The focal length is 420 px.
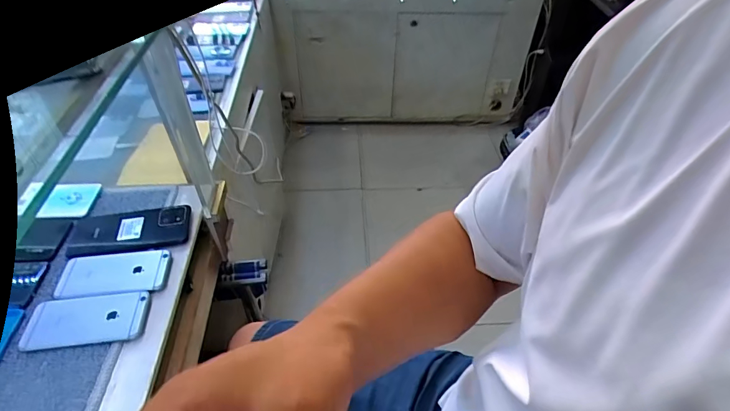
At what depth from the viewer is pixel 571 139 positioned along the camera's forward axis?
0.842ft

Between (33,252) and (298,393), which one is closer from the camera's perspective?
(298,393)

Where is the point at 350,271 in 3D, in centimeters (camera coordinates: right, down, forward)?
(-6.1, 29.0, 184.4)

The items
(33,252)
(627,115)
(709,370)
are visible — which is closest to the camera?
(709,370)

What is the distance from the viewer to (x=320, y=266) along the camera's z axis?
1759 millimetres

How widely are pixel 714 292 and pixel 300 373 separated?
173 millimetres

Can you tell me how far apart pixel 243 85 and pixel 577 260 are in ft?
3.293

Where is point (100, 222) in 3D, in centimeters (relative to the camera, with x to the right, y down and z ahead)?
(-38.5, 2.4, 61.4)

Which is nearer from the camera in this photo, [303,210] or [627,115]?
[627,115]

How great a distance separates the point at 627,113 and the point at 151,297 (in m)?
0.542

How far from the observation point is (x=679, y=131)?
0.649 feet

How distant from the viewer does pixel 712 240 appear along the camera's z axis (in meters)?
0.165

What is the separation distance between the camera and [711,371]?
0.152 meters

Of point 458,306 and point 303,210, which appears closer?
point 458,306

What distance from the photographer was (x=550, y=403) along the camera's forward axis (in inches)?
8.83

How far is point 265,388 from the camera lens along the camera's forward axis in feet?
0.609

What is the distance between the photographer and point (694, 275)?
0.167 metres

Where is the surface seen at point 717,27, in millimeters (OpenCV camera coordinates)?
(166, -84, 199)

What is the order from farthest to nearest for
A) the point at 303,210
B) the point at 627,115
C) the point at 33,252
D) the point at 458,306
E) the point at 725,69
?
1. the point at 303,210
2. the point at 33,252
3. the point at 458,306
4. the point at 627,115
5. the point at 725,69

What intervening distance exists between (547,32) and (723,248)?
177.3cm

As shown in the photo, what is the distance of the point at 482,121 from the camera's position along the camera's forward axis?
6.038ft

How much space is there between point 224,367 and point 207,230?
0.509 m

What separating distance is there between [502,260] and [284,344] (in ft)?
0.702
